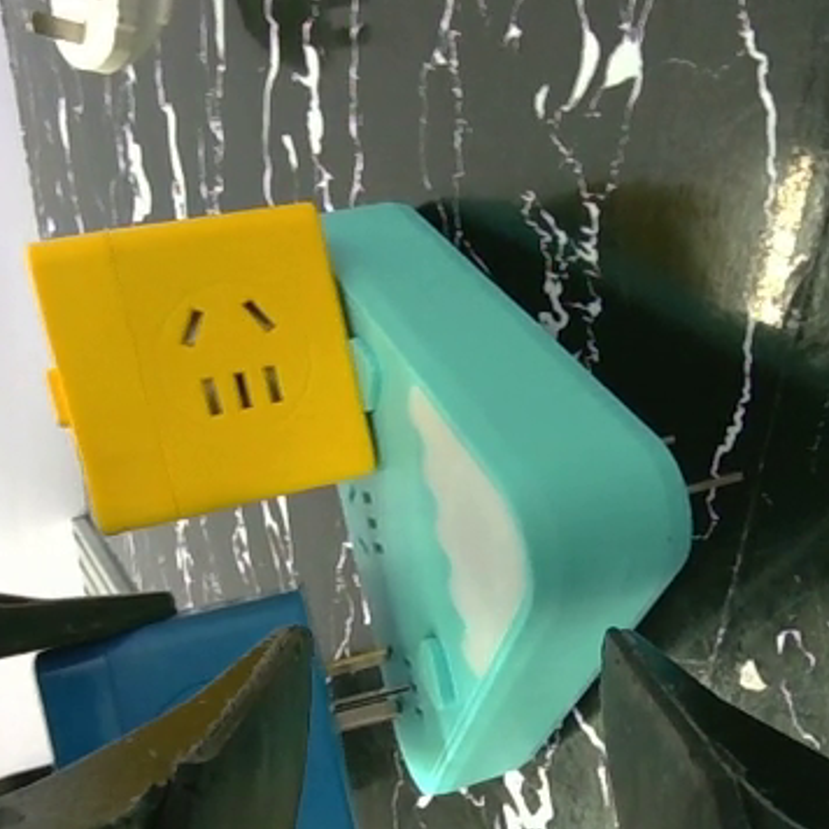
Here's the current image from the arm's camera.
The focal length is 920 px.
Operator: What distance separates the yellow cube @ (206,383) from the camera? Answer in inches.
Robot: 7.2
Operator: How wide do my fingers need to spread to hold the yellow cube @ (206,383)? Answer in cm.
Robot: 6.0
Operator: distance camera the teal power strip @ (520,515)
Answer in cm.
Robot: 14.1
